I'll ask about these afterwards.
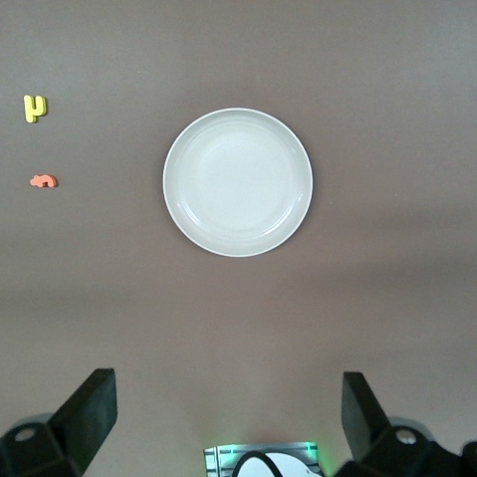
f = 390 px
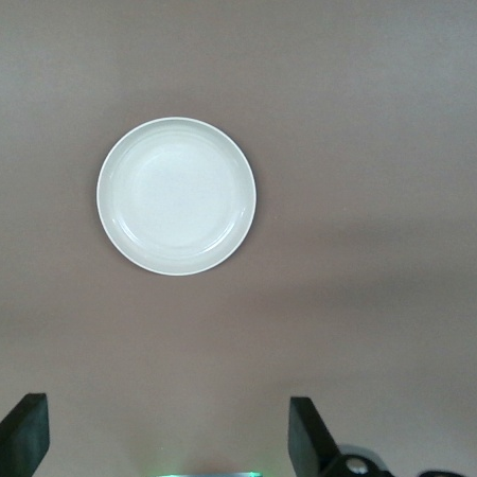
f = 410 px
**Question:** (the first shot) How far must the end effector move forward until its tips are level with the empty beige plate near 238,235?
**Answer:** Measured along the approach axis, the fingertips are short of the empty beige plate near 238,235 by 38.9 cm.

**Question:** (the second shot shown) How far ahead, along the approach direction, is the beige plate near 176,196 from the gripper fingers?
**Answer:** For the fingertips to be even with the beige plate near 176,196, the arm must advance 38.0 cm.

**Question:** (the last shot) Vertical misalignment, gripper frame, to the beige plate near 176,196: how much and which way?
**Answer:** To bring the jaws onto the beige plate near 176,196 vertically in the wrist view, the gripper should travel 9.3 cm up.

